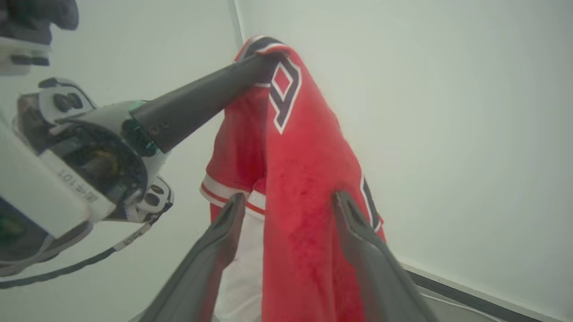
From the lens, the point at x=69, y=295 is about 55.7 centimeters away.
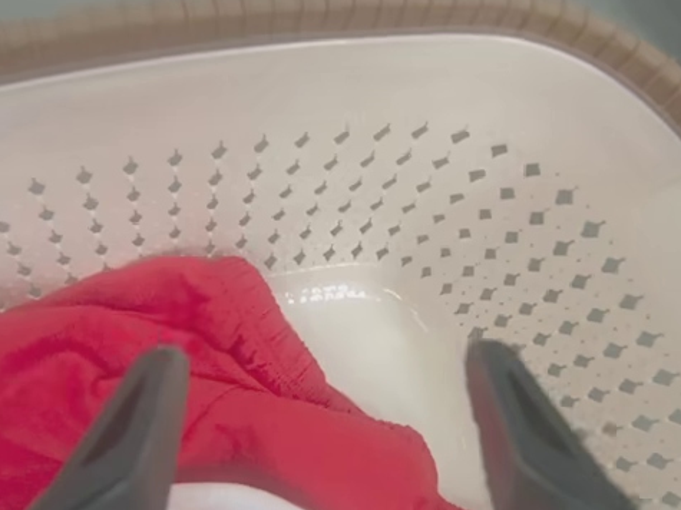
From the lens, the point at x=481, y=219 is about 24.9 centimeters away.
